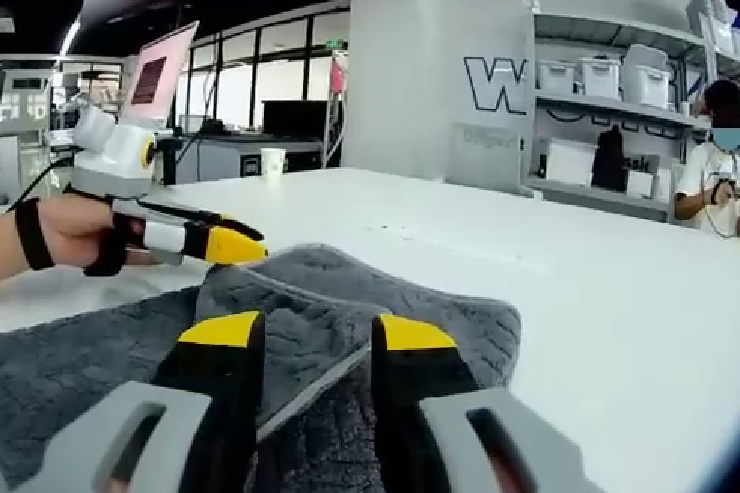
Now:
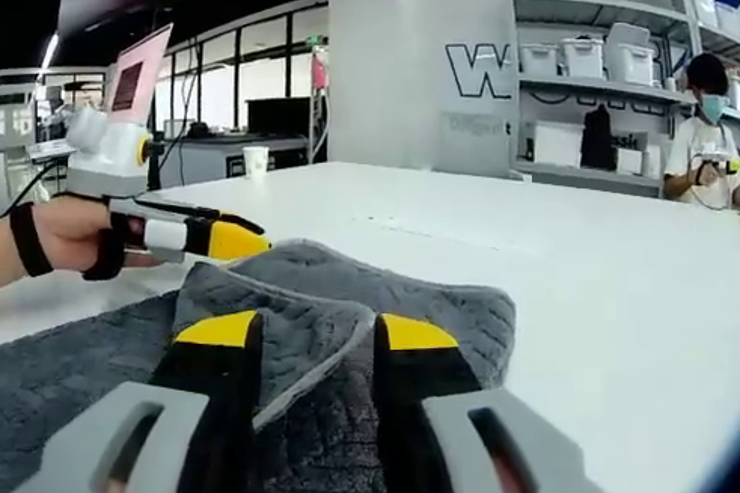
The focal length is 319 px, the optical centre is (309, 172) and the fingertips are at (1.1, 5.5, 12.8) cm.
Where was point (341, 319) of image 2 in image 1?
[361, 319]
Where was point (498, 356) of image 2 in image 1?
[503, 365]
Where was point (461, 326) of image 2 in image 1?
[470, 335]
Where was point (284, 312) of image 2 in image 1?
[304, 313]
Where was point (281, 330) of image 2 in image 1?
[302, 329]
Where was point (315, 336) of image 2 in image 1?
[336, 335]
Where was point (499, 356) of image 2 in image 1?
[505, 365]
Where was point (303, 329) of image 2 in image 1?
[323, 329]
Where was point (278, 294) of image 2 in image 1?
[298, 295]
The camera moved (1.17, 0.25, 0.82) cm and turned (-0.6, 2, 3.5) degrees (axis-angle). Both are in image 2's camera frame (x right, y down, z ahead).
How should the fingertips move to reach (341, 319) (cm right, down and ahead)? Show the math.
In image 1: (361, 319)
Lens distortion: too large to triangulate
Depth ~ 16.4 cm
Right of the camera ~ 1.8 cm
Down from the camera ~ 8.2 cm
Offset = (right, down, depth) - fingertips = (1.8, 8.2, 16.4) - (1.1, 5.5, 12.8) = (0.7, 2.7, 3.6) cm
If I closed now, would that point be between the fingertips? no
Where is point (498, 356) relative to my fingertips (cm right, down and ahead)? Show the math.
In image 1: (503, 365)
Lens distortion: too large to triangulate
Depth ~ 14.7 cm
Right of the camera ~ 11.7 cm
Down from the camera ~ 11.4 cm
Offset = (right, down, depth) - fingertips = (11.7, 11.4, 14.7) - (1.1, 5.5, 12.8) = (10.6, 5.9, 1.9) cm
If I closed now, would that point be between the fingertips? no
